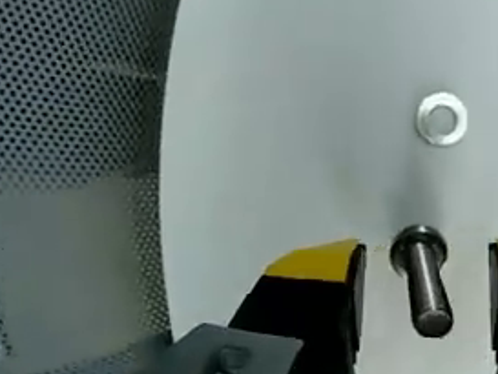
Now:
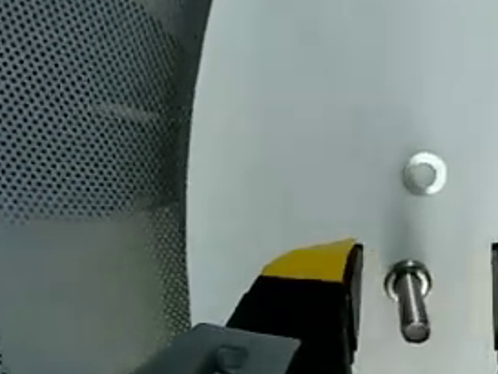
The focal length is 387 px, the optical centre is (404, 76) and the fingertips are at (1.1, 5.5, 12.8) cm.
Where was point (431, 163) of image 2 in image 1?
[451, 105]
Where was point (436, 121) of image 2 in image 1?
[452, 66]
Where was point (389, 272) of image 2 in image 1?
[396, 240]
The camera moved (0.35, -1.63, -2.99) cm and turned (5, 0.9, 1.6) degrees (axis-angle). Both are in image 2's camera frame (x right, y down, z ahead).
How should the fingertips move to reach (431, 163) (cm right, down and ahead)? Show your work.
Match in image 1: (451, 105)
Lens distortion: small
Corrected for the turn = (451, 105) rotated by (-5, -0.9, -1.6) degrees = (447, 138)
Disparity in y = 138 − 163 = -25 px
Pixels from centre = 138 − 76 = 62 px
Depth = (focal length × move down − pixels from centre × move ahead) ÷ disparity = (387 × (-1.63) − 62 × (-2.99)) ÷ (-25) = (-630.81 − (-185.38)) ÷ (-25) = -445.43 ÷ (-25) = 17.8 cm
Right of the camera = (x − centre x) × depth ÷ focal length = (431 − 404) × 17.8 ÷ 387 = 1.2 cm
Down from the camera = (y − centre y) × depth ÷ focal length = (163 − 76) × 17.8 ÷ 387 = 4.0 cm
From the fingertips = (right, down, depth) − fingertips = (1.2, 4.0, 17.8) − (1.1, 5.5, 12.8) = (0.1, -1.5, 5.0) cm
Between the fingers? no
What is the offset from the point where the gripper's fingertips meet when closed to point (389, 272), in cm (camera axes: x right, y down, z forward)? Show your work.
Match in image 1: (396, 240)
Lens distortion: too large to triangulate
Depth by eye ≈ 16.3 cm
Right of the camera ≈ -0.7 cm
Down from the camera ≈ 9.1 cm
From the fingertips = (right, down, depth) − fingertips = (-0.7, 9.1, 16.3) − (1.1, 5.5, 12.8) = (-1.8, 3.6, 3.5) cm
Between the fingers? no
